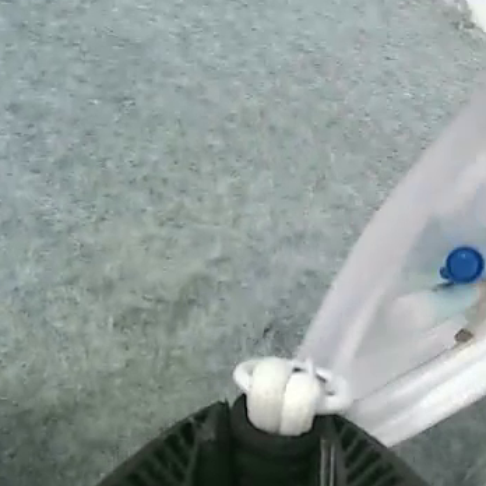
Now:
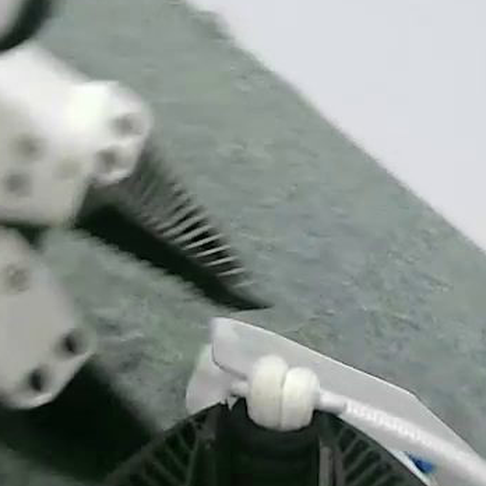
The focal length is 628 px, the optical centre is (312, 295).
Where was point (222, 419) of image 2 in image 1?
on the gripper
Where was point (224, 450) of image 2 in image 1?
on the gripper
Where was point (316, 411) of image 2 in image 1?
on the gripper
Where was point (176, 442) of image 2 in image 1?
on the gripper
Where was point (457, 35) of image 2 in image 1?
out of view
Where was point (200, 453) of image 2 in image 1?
on the gripper
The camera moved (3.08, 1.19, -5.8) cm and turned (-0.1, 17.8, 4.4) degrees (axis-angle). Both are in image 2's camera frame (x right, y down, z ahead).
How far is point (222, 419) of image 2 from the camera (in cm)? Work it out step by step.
In image 1: it moves with the camera, so can't triangulate
Estimated depth ≈ 12.4 cm
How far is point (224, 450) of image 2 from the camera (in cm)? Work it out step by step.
In image 1: it moves with the camera, so can't triangulate
Estimated depth ≈ 12.0 cm
